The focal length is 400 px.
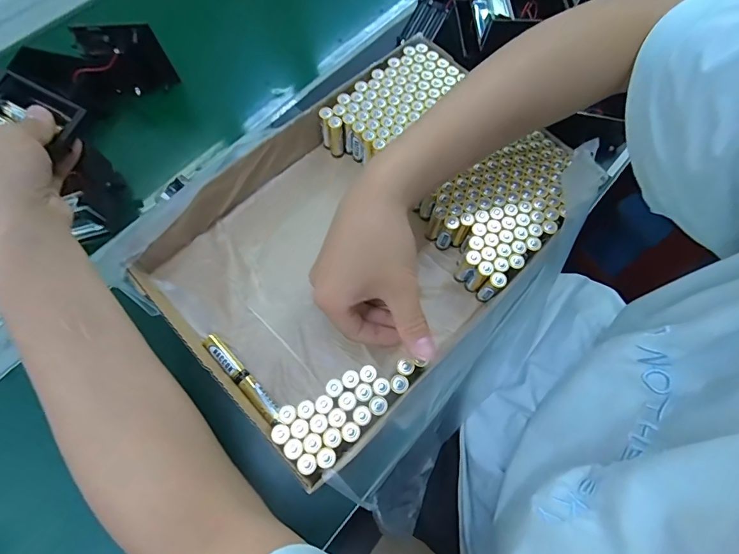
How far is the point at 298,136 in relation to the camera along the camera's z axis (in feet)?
1.406

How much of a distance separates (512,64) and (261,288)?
0.938 feet

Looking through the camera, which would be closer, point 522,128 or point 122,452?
point 122,452

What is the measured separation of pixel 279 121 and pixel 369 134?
0.425 ft

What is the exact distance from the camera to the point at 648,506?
21.2cm

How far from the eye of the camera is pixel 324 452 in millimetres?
287

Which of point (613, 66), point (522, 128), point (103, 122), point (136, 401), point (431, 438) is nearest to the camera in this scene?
point (136, 401)

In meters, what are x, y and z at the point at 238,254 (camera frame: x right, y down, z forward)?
(-0.128, -0.022, 0.387)

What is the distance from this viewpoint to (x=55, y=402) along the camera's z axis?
244mm

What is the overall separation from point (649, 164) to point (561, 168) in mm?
81

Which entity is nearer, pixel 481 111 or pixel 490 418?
pixel 481 111

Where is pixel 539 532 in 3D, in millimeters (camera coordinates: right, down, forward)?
(104, 157, 244)

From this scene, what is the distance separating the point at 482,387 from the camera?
421 mm

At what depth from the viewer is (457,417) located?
0.420m

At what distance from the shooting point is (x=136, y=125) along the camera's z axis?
0.484 meters

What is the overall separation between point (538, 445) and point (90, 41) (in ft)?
1.945

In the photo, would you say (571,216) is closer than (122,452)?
No

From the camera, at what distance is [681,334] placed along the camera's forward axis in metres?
0.244

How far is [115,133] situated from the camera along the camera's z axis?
47.8cm

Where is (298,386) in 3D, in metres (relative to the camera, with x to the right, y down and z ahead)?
(-0.062, 0.096, 0.348)

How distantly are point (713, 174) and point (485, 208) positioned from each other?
0.157 meters

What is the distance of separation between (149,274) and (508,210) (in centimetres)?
33.7

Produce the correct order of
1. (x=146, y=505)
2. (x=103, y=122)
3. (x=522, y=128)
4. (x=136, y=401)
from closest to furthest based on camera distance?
(x=146, y=505) → (x=136, y=401) → (x=522, y=128) → (x=103, y=122)
